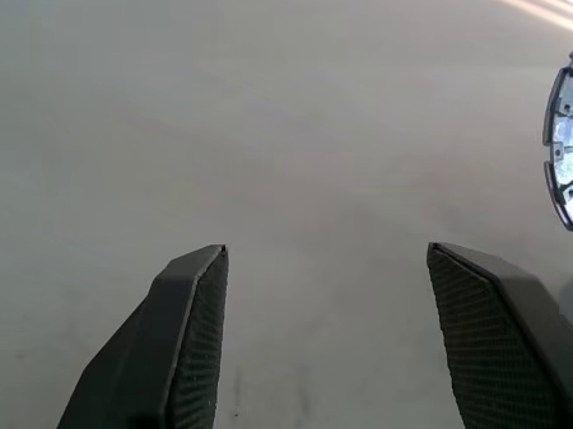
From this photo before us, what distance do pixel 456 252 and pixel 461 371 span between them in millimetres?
21

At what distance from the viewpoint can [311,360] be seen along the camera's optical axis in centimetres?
15.7

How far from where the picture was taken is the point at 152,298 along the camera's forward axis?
0.073m

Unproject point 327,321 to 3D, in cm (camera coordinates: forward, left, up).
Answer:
(16.5, -1.4, -3.5)

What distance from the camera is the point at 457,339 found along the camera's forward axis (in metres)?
0.087

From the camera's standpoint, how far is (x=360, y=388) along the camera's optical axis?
6.09 inches

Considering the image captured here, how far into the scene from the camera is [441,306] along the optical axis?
0.097m

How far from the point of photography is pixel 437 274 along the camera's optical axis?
0.324 ft

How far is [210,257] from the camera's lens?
0.091 meters

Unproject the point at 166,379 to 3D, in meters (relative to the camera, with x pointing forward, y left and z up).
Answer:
(0.061, 0.015, -0.020)

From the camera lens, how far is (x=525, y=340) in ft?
0.215

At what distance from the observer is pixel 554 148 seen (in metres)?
0.176

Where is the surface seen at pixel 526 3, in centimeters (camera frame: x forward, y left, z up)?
(57.9, -27.8, 24.5)

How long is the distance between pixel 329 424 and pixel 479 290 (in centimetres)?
8.5
